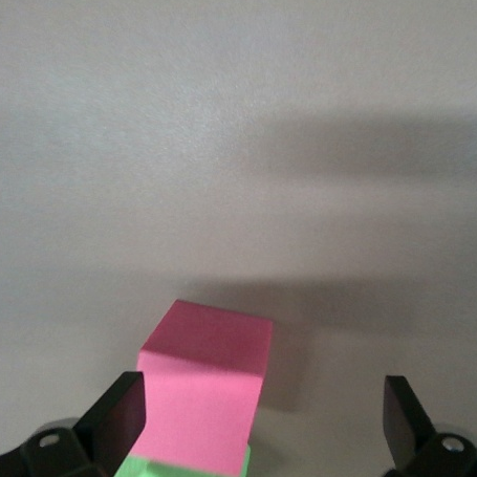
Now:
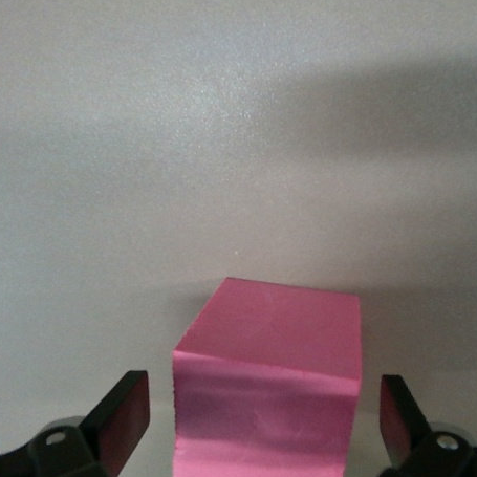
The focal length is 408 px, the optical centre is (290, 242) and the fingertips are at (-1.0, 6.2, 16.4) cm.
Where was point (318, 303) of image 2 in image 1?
[242, 323]
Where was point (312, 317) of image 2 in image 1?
[238, 333]
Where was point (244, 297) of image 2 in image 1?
[190, 315]
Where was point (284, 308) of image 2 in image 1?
[218, 326]
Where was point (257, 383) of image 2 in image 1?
[197, 378]
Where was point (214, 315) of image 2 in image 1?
[168, 326]
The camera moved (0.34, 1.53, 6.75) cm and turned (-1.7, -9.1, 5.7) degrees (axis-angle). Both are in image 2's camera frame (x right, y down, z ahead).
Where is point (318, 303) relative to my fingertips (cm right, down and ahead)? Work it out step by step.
Match in image 1: (242, 323)
Lens distortion: small
With the camera's turn undone = (242, 323) rotated by (1.7, 9.1, -5.7) degrees = (315, 311)
Parallax in y = 311 - 303 = 8 px, too small to triangulate
Depth ≈ 16.6 cm
Right of the camera = (x - centre x) · depth / focal length = (318 - 290) · 16.6 / 408 = 1.1 cm
Down from the camera = (y - centre y) · depth / focal length = (303 - 242) · 16.6 / 408 = 2.5 cm
From the fingertips = (right, down, depth) - fingertips = (1.1, 2.5, 16.6) - (-1.0, 6.2, 16.4) = (2.1, -3.7, 0.2) cm
Would closing now pinch that exact spot? no
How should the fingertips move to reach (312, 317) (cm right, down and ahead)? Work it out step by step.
Match in image 1: (238, 333)
Lens distortion: small
With the camera's turn undone = (238, 333) rotated by (1.7, 9.1, -5.7) degrees = (312, 321)
Parallax in y = 321 - 317 = 4 px, too small to triangulate
Depth ≈ 15.6 cm
Right of the camera = (x - centre x) · depth / focal length = (312 - 290) · 15.6 / 408 = 0.8 cm
Down from the camera = (y - centre y) · depth / focal length = (317 - 242) · 15.6 / 408 = 2.9 cm
From the fingertips = (right, down, depth) - fingertips = (0.8, 2.9, 15.6) - (-1.0, 6.2, 16.4) = (1.8, -3.3, -0.8) cm
Would closing now pinch that exact spot? no
